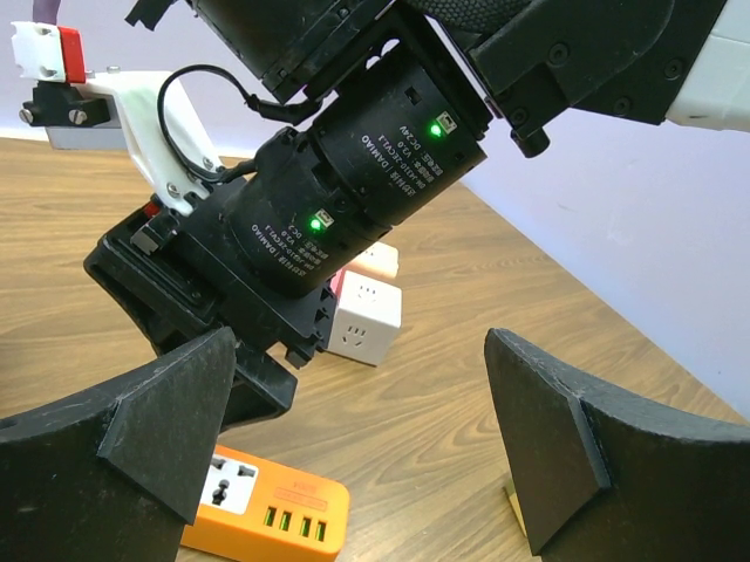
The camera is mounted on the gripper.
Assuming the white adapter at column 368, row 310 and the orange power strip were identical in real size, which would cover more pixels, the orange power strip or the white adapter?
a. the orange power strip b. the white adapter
a. the orange power strip
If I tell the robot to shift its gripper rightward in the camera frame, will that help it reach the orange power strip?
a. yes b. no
b. no
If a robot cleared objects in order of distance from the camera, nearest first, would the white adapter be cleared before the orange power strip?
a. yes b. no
b. no
